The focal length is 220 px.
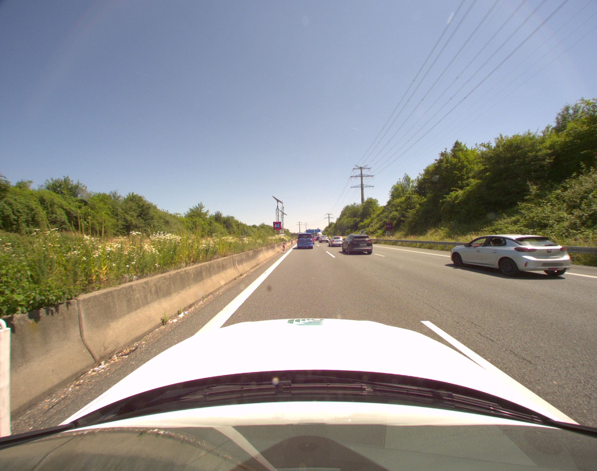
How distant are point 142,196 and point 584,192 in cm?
5372

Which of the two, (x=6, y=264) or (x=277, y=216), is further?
(x=277, y=216)

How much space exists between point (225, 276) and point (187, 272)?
2194 mm

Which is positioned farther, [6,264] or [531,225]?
[531,225]

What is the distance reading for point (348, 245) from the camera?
18.3m

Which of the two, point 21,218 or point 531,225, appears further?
point 21,218

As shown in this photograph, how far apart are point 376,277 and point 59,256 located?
7.80 metres

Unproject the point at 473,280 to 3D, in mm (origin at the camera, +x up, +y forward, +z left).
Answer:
(-1457, 7049, -5385)

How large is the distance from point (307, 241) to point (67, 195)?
31.8 m

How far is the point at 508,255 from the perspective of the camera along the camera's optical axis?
25.3 feet

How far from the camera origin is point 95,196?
31799mm

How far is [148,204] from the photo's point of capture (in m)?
40.8

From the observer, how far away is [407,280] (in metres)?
7.30

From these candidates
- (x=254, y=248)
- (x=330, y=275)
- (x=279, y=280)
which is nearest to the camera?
(x=279, y=280)

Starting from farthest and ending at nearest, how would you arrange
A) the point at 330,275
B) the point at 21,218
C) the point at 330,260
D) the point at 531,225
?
1. the point at 21,218
2. the point at 531,225
3. the point at 330,260
4. the point at 330,275

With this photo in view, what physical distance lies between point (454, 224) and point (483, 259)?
21.1 m

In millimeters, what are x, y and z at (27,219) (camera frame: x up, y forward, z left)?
(1327, 21265, 26175)

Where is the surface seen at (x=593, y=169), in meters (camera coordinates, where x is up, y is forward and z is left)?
(5.31, 18.60, -24.22)

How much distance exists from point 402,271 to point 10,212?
3276 centimetres

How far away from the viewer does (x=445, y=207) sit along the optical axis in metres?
29.4

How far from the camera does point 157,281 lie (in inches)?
161

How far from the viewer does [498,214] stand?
22820mm

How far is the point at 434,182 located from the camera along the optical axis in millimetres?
33453
